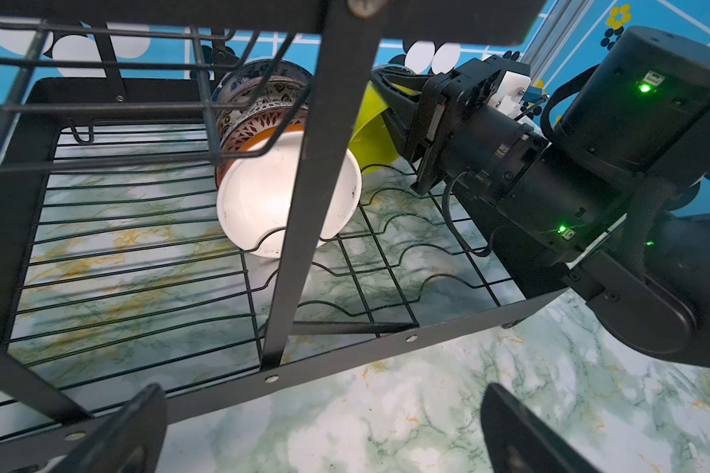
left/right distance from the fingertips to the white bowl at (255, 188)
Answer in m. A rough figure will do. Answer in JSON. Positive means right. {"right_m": -0.05}
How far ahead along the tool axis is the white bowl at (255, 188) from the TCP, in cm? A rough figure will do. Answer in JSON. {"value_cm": 21}
